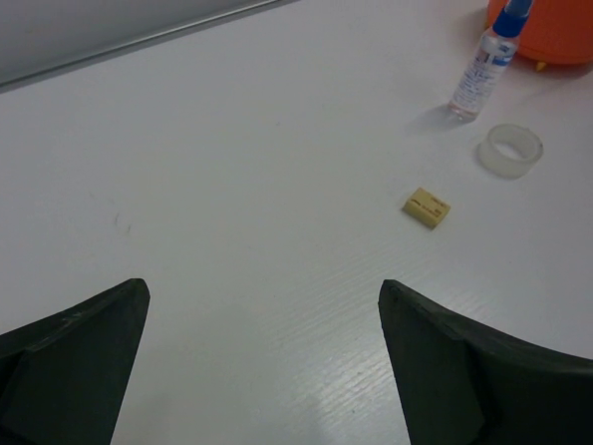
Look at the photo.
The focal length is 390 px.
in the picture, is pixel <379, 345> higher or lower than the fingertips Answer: Pixel <379, 345> is lower in the picture.
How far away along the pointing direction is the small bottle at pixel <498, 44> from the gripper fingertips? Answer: Looking down the gripper's axis, the fingertips are behind the small bottle at pixel <498, 44> by 25.4 cm.
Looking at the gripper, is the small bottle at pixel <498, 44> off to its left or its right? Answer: For alignment with the small bottle at pixel <498, 44>, the direction of travel is right.
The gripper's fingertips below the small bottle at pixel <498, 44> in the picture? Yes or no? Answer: Yes.
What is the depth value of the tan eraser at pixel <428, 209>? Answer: The scene depth at the tan eraser at pixel <428, 209> is 32.4 cm.
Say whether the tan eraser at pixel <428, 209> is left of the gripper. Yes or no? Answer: No
